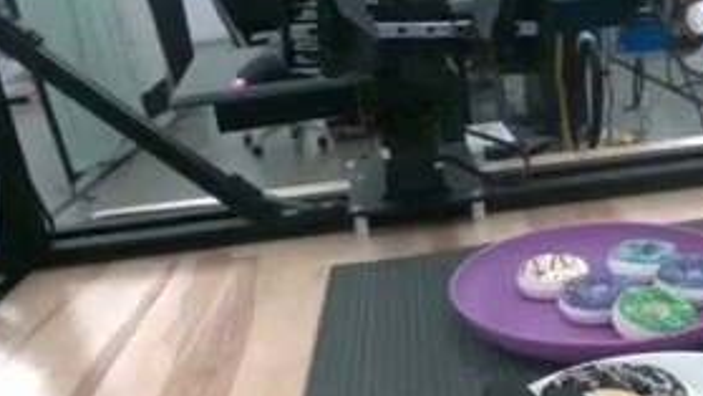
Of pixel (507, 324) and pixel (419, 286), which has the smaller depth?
Depth-wise, of pixel (507, 324) and pixel (419, 286), the nearer is pixel (507, 324).
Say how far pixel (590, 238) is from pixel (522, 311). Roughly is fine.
Pixel (590, 238) and pixel (522, 311) sit about 0.11 metres from each other.
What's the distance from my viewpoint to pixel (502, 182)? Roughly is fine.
Looking through the camera, pixel (502, 182) is about 0.78 metres away.
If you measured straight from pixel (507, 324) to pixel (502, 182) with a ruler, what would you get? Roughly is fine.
As the crow flies, pixel (507, 324) to pixel (502, 182) is 0.28 metres.
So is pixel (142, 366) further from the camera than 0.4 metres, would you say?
Yes
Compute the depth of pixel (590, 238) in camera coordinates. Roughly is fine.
Looking through the camera, pixel (590, 238) is about 0.60 metres away.
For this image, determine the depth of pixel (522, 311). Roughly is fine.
Pixel (522, 311) lies at roughly 0.53 metres from the camera.
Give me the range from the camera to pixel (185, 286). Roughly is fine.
Measured from the camera, pixel (185, 286) is 0.69 metres away.
